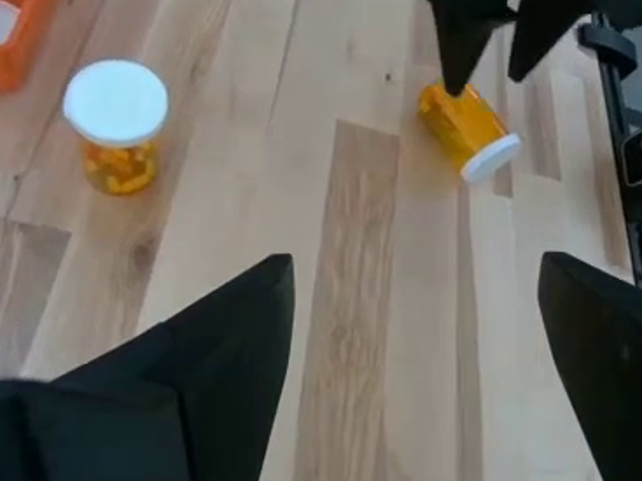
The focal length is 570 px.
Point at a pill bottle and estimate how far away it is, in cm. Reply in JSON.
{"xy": [116, 97], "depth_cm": 26.3}
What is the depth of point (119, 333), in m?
0.279
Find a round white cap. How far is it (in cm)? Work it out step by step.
Pixel: (497, 154)
Opposite edges: (464, 179), (518, 138)
Size in pixels = √((518 - 464)² + (179 - 138)²) = 68 px
Actual size ≈ 4.5 cm
Depth = focal length × actual size / size in pixels = 570 × 4.5 / 68 = 37.7 cm
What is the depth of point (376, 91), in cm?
40.7
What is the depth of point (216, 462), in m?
0.068
